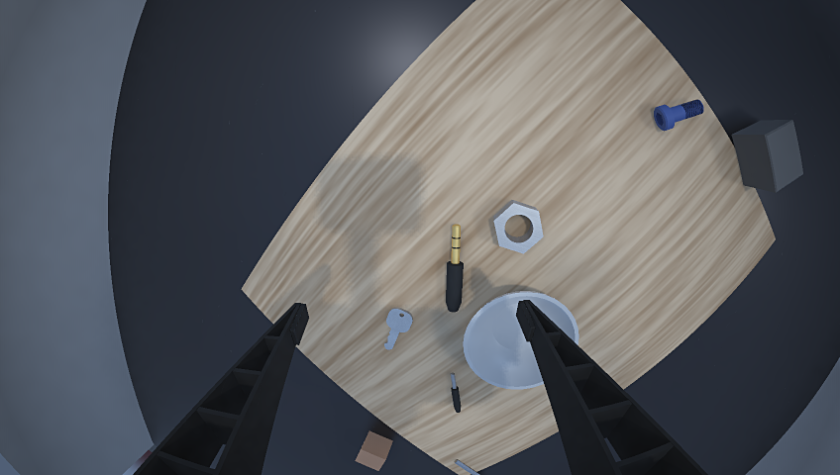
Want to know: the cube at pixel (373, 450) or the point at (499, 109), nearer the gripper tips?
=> That would be the point at (499, 109).
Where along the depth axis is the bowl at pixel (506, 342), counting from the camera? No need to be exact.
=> Roughly 256 millimeters from the viewpoint.
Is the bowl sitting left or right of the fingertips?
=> The answer is right.
